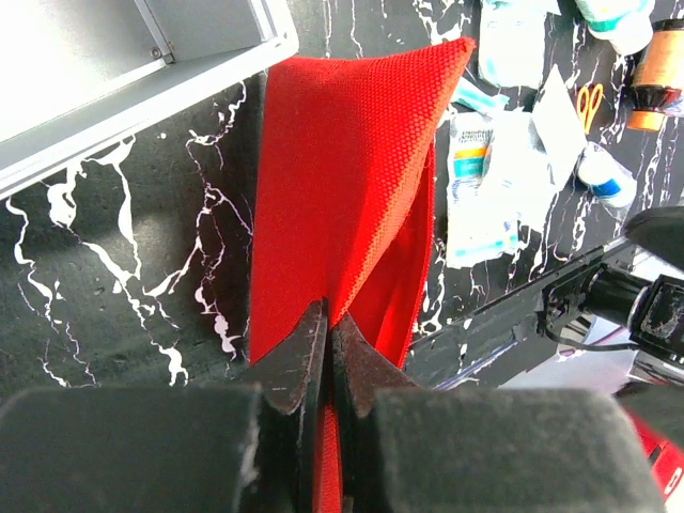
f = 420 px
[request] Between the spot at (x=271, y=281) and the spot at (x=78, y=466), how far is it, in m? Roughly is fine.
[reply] 0.15 m
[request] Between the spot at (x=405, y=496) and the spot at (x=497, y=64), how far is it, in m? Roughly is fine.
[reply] 0.34 m
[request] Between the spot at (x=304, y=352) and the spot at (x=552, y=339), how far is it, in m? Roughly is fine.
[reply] 0.51 m
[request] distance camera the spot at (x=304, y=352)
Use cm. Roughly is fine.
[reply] 10 cm
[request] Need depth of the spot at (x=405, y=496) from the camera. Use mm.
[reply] 29 mm
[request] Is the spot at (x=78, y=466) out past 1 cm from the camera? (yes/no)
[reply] yes
